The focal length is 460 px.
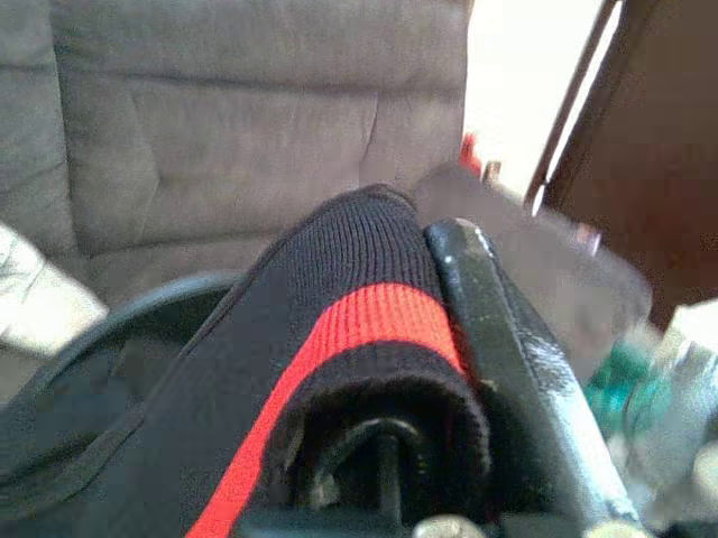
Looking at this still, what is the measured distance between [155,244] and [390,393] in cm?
91.4

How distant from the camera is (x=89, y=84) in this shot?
2.626 feet

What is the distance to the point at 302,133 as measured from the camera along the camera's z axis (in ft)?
3.105

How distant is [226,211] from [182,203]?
0.270 feet

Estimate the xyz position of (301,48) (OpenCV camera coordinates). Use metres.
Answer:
(-0.119, -0.437, 0.917)

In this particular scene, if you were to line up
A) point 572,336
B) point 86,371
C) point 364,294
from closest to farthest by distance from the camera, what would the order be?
point 364,294 → point 86,371 → point 572,336

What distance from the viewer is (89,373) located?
0.238m

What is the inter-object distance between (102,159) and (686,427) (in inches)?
46.12

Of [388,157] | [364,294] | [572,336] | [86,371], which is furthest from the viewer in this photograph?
[388,157]

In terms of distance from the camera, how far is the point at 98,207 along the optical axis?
826mm

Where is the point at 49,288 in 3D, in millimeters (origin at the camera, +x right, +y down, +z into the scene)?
(-427, 33, 623)

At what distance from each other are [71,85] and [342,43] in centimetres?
51.8

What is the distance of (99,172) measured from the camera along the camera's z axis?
811 millimetres

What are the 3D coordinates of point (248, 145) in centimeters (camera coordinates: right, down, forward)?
(-22.1, -23.7, 90.1)

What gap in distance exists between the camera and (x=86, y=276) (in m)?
0.796

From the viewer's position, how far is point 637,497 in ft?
3.367

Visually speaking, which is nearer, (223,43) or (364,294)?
(364,294)

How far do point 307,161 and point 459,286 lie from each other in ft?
3.039

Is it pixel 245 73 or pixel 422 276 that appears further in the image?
pixel 245 73

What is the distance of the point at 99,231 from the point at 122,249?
0.052 meters

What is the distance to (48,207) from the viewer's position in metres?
0.792

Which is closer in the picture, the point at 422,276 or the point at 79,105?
the point at 422,276

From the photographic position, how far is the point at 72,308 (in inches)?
24.73
